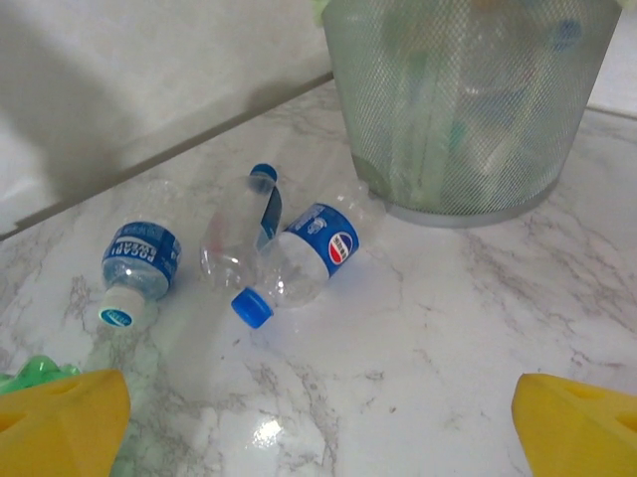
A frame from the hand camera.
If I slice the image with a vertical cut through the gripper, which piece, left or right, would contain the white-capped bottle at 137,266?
left
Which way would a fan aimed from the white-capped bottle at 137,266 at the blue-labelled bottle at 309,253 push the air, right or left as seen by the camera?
right
